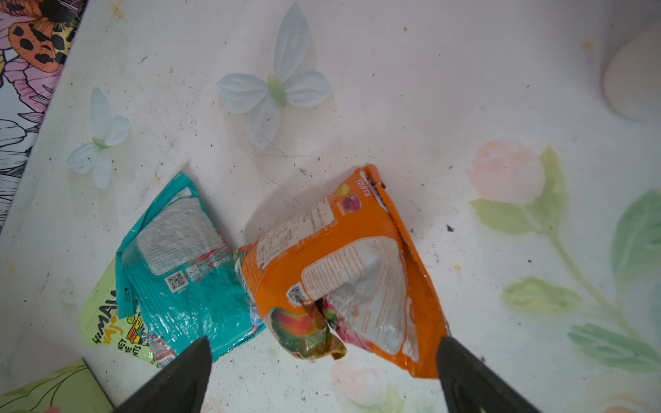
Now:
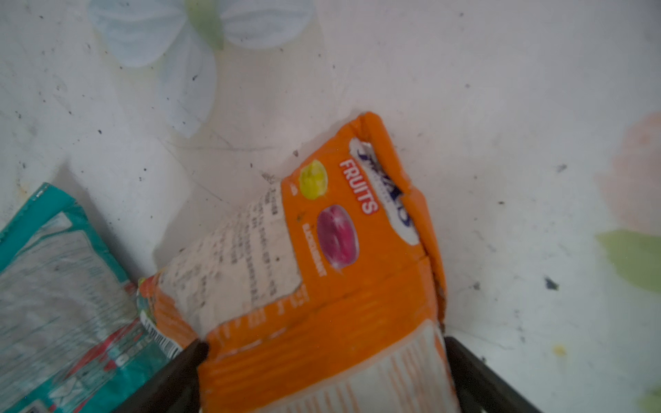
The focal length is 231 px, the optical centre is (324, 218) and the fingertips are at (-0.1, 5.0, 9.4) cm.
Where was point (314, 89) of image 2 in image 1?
[330, 127]
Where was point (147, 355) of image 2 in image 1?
[228, 265]
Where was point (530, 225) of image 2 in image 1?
[437, 196]
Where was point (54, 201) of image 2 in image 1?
[183, 181]
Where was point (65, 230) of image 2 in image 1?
[188, 196]
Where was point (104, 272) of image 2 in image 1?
[207, 220]
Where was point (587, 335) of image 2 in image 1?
[470, 257]
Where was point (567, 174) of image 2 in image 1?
[453, 170]
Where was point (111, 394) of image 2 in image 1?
[211, 278]
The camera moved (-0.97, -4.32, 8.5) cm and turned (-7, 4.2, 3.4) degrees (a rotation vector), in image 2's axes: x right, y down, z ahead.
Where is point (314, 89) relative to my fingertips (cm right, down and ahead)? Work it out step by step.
Same point in image 1: (330, 127)
Lens distortion: small
Without the rotation = (330, 127) rotated by (7, -4.2, -3.4) degrees = (306, 93)
Parallax in x = 306 - 314 = -8 px, too small to triangulate
Depth ≈ 9.9 cm
Right of the camera ≈ -0.4 cm
Down from the camera ≈ -5.2 cm
From the fingertips = (right, down, depth) - fingertips = (-0.4, -5.2, 9.9) - (-0.1, 5.0, 9.4) = (-0.3, -10.2, 0.5) cm
Would closing now pinch that exact spot? no
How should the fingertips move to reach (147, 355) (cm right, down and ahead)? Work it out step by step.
Same point in image 1: (228, 265)
Lens distortion: small
Without the rotation = (228, 265) rotated by (7, -4.2, -3.4) degrees = (212, 243)
Parallax in y = 243 - 355 = -112 px
Pixels from centre = 243 - 218 = 25 px
Depth = (focal length × move down - pixels from centre × move ahead) / parallax = (231 × (-4.32) - 25 × 8.5) / (-112) = (-997.92 - 212.5) / (-112) = -1210.42 / (-112) = 10.8 cm
Right of the camera ≈ -8.3 cm
Down from the camera ≈ 5.9 cm
From the fingertips = (right, down, depth) - fingertips = (-8.3, 5.9, 10.8) - (-0.1, 5.0, 9.4) = (-8.2, 0.9, 1.4) cm
Would closing now pinch that exact spot? no
